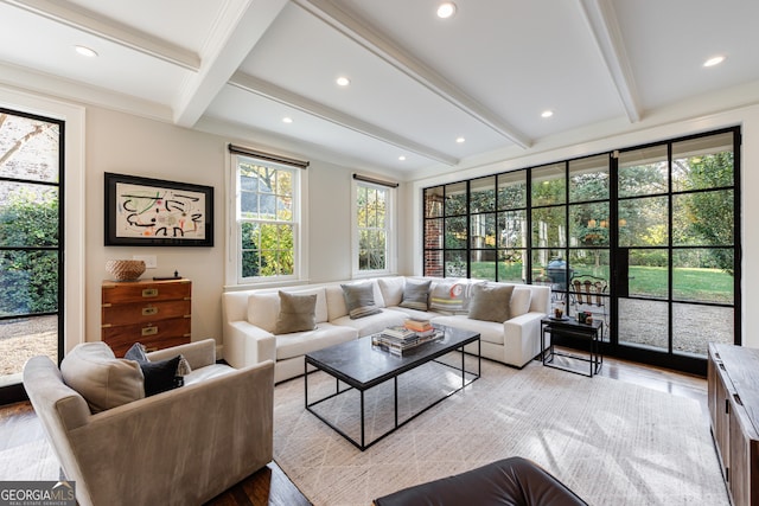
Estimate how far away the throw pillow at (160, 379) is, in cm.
157.1
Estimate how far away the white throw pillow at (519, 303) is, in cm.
377.9
